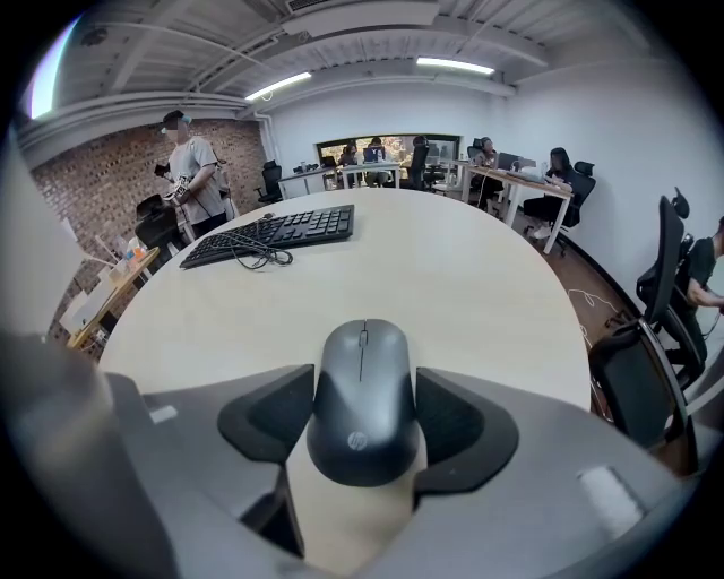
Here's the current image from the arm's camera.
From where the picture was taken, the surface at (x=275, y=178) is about 314.5 centimetres away.
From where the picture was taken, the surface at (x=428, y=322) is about 14.6 centimetres away.
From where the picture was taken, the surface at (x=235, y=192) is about 282.3 centimetres away.
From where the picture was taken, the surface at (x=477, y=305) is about 15.2 centimetres away.
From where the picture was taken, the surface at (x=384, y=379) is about 8.6 centimetres away.
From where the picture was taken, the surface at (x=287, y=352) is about 13.7 centimetres away.
